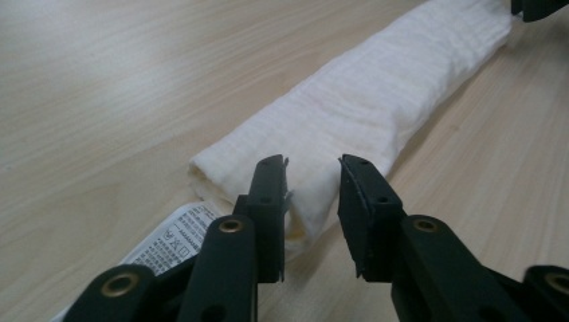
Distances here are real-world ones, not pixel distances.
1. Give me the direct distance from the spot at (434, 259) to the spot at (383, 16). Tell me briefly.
Somewhere around 0.263 m.
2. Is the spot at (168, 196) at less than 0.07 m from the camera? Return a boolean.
False
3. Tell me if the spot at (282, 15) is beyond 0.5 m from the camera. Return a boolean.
False
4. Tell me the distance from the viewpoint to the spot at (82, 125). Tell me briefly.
I'd estimate 0.157 m.
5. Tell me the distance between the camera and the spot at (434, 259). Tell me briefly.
The camera is 0.059 m from the spot at (434, 259).
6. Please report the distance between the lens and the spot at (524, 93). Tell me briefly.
It's 0.218 m away.
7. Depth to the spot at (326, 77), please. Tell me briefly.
0.167 m from the camera.
